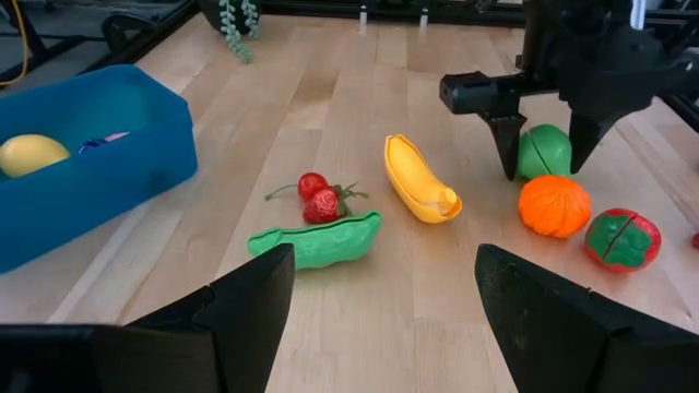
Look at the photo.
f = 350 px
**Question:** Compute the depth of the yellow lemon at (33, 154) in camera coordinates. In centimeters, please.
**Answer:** Approximately 28.3cm.

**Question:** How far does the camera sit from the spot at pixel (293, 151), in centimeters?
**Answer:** About 35.2cm from the camera.

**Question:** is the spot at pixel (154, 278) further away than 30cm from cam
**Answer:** no

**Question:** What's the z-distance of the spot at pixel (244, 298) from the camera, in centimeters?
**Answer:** Roughly 7.1cm from the viewpoint.

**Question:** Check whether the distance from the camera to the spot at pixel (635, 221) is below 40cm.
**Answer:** yes

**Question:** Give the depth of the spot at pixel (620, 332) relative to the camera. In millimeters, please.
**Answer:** It's 58mm away.

